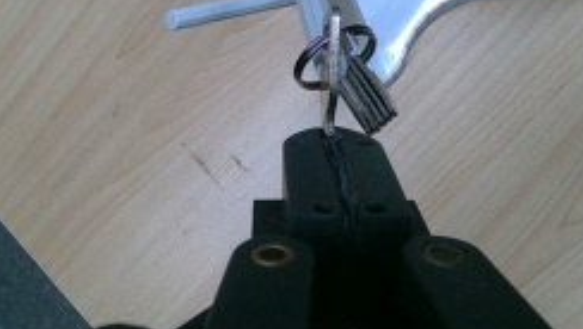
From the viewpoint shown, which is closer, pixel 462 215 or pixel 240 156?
pixel 462 215

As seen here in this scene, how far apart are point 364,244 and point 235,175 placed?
0.270m

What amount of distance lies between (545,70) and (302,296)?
289 mm

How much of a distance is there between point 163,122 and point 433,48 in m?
0.185

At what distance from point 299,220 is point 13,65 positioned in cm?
37.4

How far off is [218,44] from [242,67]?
0.078 feet

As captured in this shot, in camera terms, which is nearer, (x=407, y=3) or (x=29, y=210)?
(x=407, y=3)

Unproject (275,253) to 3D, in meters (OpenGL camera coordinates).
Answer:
(-0.002, -0.013, -0.076)

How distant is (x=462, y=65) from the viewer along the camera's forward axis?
31.3 centimetres

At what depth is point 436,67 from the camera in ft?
1.039

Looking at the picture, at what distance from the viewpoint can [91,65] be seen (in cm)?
36.5

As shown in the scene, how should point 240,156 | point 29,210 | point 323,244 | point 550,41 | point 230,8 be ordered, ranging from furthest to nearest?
point 29,210 > point 240,156 > point 550,41 > point 230,8 > point 323,244

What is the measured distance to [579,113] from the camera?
0.301 meters

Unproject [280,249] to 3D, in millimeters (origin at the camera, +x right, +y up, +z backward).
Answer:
(-2, -12, -76)

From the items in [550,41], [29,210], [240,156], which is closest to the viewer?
[550,41]

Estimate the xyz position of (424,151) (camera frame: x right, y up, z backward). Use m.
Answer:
(0.081, 0.008, -0.320)

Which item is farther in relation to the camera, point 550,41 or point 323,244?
point 550,41

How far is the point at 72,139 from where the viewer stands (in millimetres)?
371

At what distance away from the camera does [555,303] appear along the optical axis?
1.016ft

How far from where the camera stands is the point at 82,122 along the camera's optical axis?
369 mm

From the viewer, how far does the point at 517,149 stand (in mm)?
309

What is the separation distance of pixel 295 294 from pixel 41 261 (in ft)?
1.214

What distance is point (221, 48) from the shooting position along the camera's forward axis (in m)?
0.344
